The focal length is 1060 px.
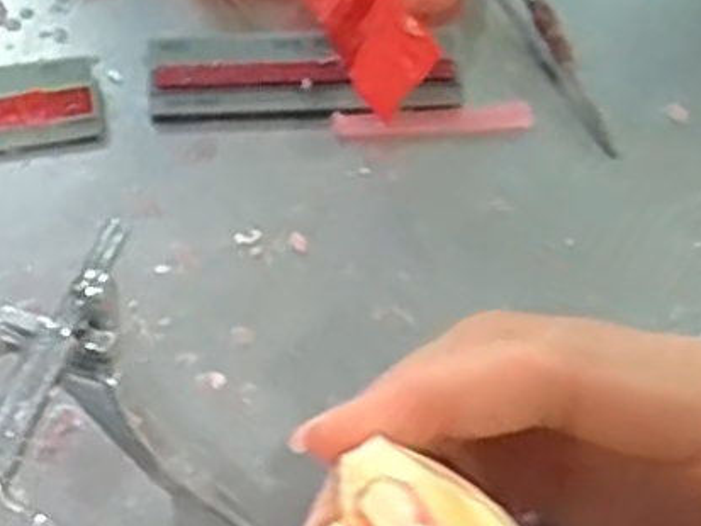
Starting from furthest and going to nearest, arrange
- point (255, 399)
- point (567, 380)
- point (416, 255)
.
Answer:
point (416, 255)
point (255, 399)
point (567, 380)

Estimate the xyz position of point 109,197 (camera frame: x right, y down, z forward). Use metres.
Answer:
(-0.059, -0.016, 0.257)

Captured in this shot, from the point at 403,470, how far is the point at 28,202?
0.129 meters

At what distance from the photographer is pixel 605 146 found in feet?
0.927

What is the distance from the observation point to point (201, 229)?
0.256m

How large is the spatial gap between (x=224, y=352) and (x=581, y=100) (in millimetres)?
118

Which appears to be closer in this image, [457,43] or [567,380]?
[567,380]

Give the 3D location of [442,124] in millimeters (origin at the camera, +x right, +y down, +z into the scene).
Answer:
(24, -36, 278)

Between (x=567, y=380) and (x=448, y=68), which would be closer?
(x=567, y=380)

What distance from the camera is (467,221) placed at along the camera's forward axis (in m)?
0.269

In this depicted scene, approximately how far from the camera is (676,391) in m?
0.176

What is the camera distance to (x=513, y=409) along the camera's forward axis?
17.6 cm

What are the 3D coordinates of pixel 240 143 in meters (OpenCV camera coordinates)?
(-0.028, -0.031, 0.269)

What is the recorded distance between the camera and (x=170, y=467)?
19.3cm

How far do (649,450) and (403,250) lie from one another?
96 mm

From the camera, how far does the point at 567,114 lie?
28.6 centimetres

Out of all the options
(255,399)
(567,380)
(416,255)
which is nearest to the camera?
(567,380)

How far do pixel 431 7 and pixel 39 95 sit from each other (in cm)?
10.6

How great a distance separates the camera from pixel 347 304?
0.250 meters

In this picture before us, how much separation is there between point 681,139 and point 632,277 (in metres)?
0.044

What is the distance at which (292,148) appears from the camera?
270mm

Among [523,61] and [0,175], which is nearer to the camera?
[0,175]

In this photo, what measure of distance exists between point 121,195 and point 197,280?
3.0 centimetres
